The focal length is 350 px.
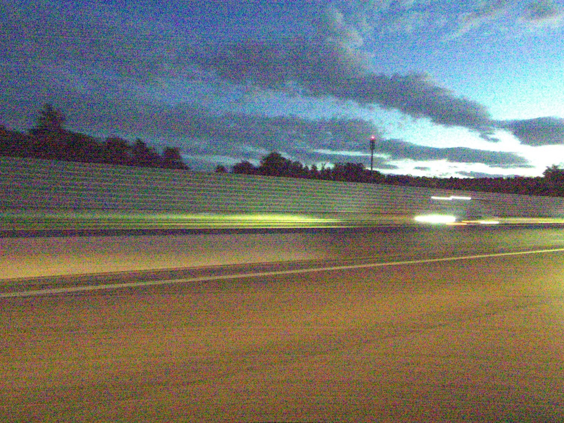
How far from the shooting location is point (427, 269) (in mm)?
9332

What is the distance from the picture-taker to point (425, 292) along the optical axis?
6.65m

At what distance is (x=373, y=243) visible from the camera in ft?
38.4

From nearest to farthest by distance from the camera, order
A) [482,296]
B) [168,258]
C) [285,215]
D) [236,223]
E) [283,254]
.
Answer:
[482,296]
[168,258]
[283,254]
[236,223]
[285,215]

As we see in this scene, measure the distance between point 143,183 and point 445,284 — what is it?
23.6m

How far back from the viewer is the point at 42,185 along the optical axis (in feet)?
76.3

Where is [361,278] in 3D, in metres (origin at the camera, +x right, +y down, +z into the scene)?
(1.85, 1.50, 7.98)

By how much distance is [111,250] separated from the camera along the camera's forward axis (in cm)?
786

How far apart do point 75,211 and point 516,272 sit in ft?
83.1

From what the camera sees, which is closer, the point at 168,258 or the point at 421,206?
the point at 168,258

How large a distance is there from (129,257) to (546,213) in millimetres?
68121

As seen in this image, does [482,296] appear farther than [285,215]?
No

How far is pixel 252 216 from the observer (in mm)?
30394

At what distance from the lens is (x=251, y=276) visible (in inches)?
315

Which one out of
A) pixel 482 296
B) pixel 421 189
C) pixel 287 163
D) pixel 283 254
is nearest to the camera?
pixel 482 296

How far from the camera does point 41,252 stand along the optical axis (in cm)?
723

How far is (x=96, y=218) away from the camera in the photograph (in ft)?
80.7

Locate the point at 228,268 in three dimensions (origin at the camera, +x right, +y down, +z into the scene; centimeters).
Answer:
(-136, 141, 892)

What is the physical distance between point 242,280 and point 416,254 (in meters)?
7.52

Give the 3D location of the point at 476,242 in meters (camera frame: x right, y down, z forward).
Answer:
(8.23, 1.27, 14.49)

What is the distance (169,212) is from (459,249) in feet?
68.0

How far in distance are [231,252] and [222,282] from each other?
1.92 metres

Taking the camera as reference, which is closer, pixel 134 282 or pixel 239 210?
pixel 134 282
